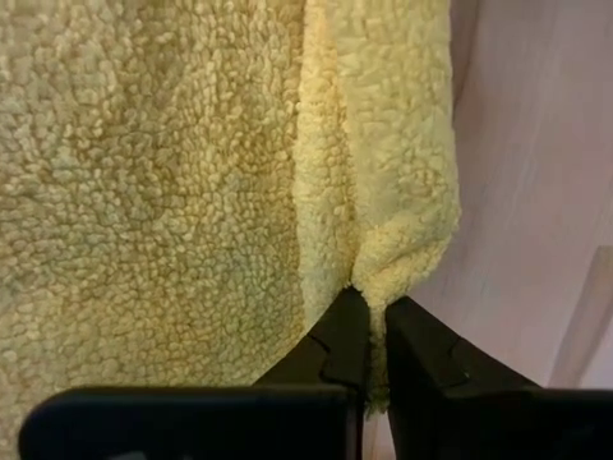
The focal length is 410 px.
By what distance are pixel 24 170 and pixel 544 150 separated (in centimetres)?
13.0

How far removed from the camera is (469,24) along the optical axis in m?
0.097

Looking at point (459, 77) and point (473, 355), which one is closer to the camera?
point (473, 355)

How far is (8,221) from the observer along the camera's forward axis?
8.7 centimetres

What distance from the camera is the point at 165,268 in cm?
9.9

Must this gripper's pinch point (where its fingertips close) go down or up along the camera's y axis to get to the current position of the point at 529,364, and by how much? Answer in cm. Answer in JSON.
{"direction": "down", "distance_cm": 3.0}

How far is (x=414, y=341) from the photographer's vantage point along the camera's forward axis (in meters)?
0.072

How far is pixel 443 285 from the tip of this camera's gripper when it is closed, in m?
0.023

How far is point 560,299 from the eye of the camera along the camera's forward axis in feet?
0.462

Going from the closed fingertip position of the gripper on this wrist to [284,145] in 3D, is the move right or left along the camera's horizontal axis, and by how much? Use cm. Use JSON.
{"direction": "left", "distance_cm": 2.4}

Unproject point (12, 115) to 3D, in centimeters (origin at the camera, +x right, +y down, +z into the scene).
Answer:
(-5.5, -2.1, 8.2)

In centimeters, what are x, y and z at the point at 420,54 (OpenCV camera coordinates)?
(2.5, -3.8, 8.7)

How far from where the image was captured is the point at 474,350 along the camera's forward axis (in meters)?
0.068

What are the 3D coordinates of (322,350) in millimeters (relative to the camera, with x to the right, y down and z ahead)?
(3, 20, 69)

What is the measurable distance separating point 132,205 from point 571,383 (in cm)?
17.6

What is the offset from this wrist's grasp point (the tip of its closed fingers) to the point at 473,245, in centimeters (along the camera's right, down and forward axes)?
(3.0, -1.5, 1.0)

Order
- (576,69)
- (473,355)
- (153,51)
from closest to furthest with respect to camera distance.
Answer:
(473,355), (153,51), (576,69)

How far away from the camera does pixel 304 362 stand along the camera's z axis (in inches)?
2.59

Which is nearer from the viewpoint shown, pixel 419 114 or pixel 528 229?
pixel 419 114

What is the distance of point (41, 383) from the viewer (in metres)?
0.095

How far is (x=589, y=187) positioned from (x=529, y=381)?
101 mm

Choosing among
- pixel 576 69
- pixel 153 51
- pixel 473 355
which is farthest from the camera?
pixel 576 69

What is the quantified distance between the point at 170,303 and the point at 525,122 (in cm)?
10.6

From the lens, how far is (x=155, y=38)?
86mm

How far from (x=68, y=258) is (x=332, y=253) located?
0.058 m

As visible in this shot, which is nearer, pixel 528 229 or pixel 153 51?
pixel 153 51
